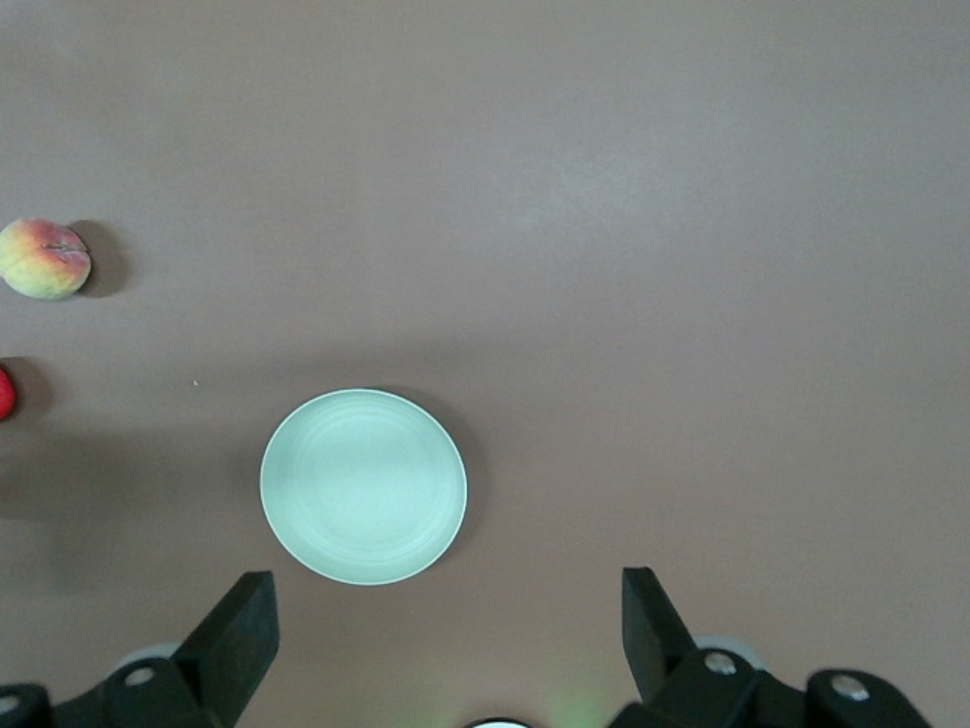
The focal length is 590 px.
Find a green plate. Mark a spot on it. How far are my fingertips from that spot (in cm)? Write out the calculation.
Where the fingertips would meet: at (450, 580), depth ≈ 16.4 cm
Green plate: at (364, 486), depth ≈ 64.7 cm
Forward = object depth - fingertip depth = 64.7 - 16.4 = 48.3 cm
Right of the fingertips ≈ -12.6 cm
Down from the fingertips ≈ 7.2 cm
Distance = √(forward² + right² + down²) = √(48.3² + (-12.6)² + 7.2²) = 50.4 cm
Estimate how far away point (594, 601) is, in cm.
67.7
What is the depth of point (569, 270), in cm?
61.0
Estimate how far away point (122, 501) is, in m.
0.663
